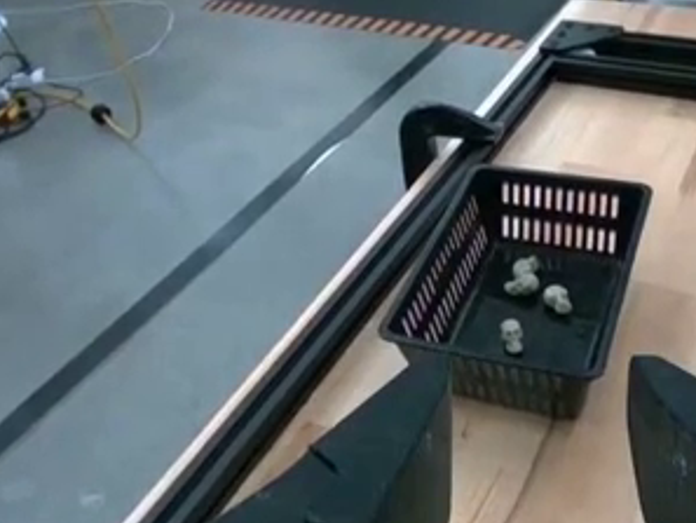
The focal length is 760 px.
(1) What's the distance from my viewpoint to the point at [29, 205] in m? Roughly is fine. Digits only.
Solution: 2.3
(2) Please tell me the depth of the point at [162, 233] as seen from the camera. Report lengths in m. Roughly is fine. Digits only.
Solution: 2.1
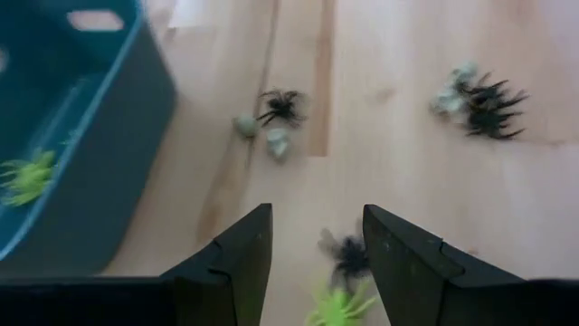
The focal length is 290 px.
(3) What's the distance from my viewpoint to the point at [228, 128] in m? Roughly is fine. Digits only.
Solution: 0.2
(4) Please tell me the depth of the point at [22, 257] as seen from the camera. Report lengths in m. Roughly is fine. Digits only.
Solution: 0.1
